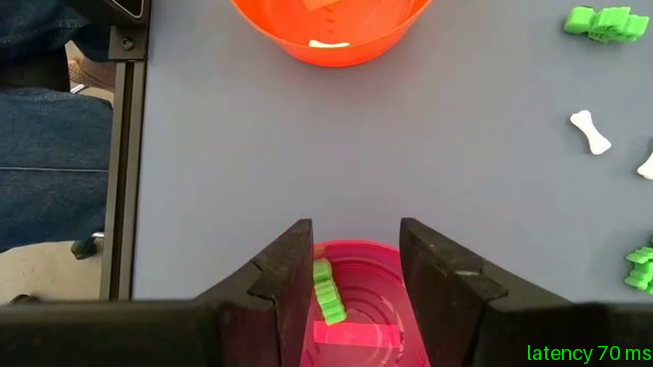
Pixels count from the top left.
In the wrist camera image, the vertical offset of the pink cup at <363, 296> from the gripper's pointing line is 7.1 centimeters down.
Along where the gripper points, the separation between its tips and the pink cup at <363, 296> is 5.7 centimeters.
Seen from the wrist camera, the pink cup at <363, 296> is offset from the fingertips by 1.1 centimeters right.
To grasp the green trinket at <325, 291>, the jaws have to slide left.
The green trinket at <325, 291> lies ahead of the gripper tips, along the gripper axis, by 4.7 centimeters.
